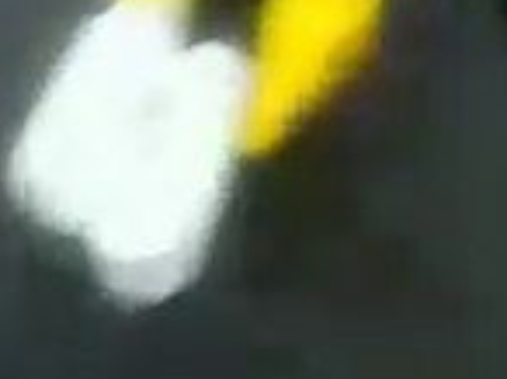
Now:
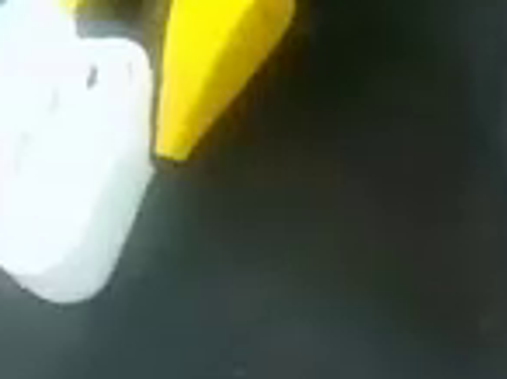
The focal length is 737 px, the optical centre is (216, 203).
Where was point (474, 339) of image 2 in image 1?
[497, 364]
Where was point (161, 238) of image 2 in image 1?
[199, 249]
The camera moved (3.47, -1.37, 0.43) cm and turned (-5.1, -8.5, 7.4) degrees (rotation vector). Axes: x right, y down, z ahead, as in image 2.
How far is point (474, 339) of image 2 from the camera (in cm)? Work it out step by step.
Match in image 1: (497, 364)
Lens distortion: too large to triangulate
Estimated depth ≈ 13.4 cm
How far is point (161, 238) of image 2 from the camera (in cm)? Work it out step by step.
Match in image 1: (199, 249)
Lens distortion: small
Corrected for the turn = (199, 249) rotated by (5.1, 8.5, -7.4) degrees = (310, 178)
Parallax in x = 310 − 161 = 149 px
Pixels from centre = 310 − 216 = 94 px
Depth = (focal length × move right − pixels from centre × move ahead) ÷ parallax = (737 × 3.47 − 94 × 0.43) ÷ 149 = (2557.39 − 40.42) ÷ 149 = 2516.97 ÷ 149 = 16.9 cm
